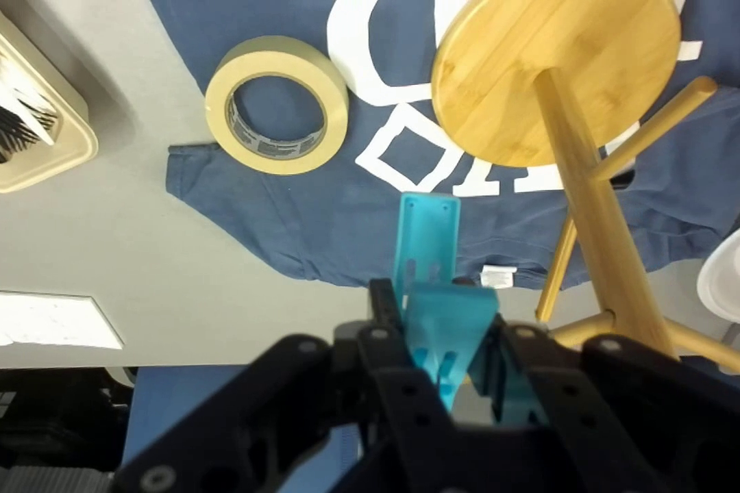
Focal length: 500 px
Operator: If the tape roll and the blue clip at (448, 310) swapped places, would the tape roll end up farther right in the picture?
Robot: yes
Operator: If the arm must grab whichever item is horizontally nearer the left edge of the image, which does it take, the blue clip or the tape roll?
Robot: the tape roll
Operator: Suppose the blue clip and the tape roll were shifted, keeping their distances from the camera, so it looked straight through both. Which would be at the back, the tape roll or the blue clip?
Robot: the tape roll
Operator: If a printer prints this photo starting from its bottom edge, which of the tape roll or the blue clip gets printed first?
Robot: the blue clip
